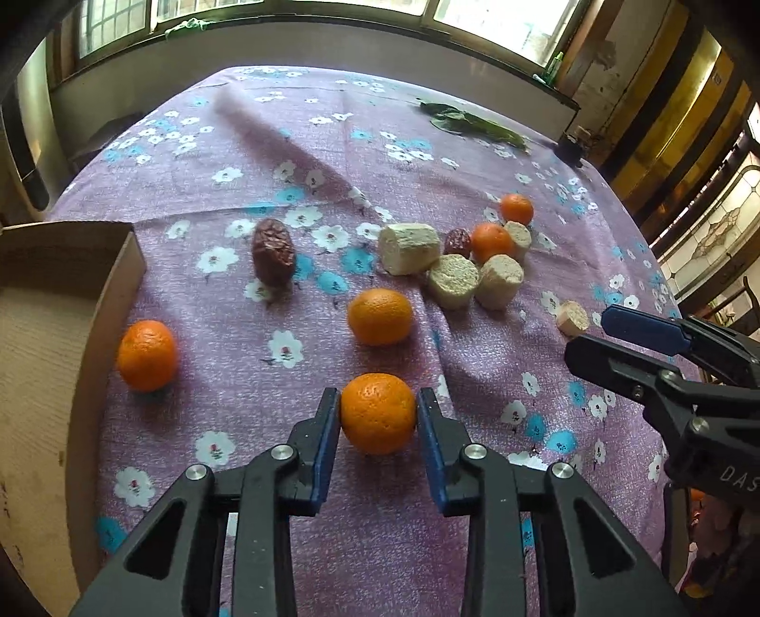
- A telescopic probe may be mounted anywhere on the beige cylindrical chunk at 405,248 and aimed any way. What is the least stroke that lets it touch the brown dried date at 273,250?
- 2.1 inches.
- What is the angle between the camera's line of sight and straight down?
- 34°.
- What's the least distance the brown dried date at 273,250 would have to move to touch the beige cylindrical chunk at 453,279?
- 3.1 inches.
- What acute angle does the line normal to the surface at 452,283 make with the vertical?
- 11°.
